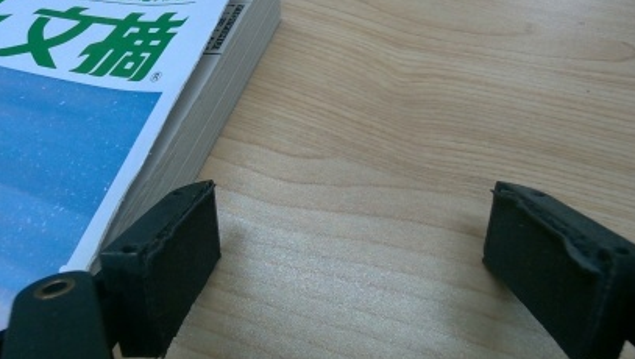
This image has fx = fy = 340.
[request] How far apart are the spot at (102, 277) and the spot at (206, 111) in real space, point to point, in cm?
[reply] 6.3
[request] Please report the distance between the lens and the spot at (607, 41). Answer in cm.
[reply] 14.2
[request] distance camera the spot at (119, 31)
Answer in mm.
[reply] 118
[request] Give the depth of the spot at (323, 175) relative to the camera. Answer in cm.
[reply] 11.4
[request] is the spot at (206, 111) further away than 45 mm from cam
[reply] Yes.
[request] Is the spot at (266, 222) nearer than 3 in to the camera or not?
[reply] No.
